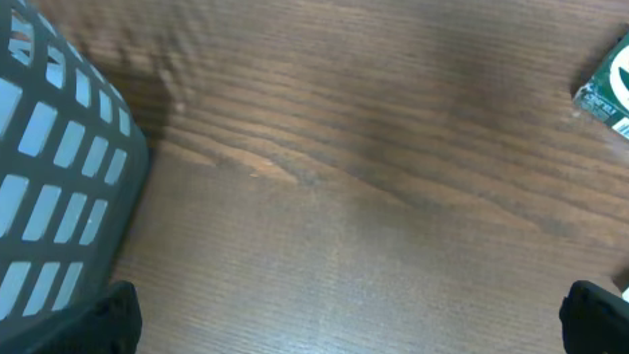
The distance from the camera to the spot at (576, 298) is 0.085 m.
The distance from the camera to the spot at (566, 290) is 0.260 m.
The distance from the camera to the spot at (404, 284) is 0.277 m.
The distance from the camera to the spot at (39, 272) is 0.226 m.
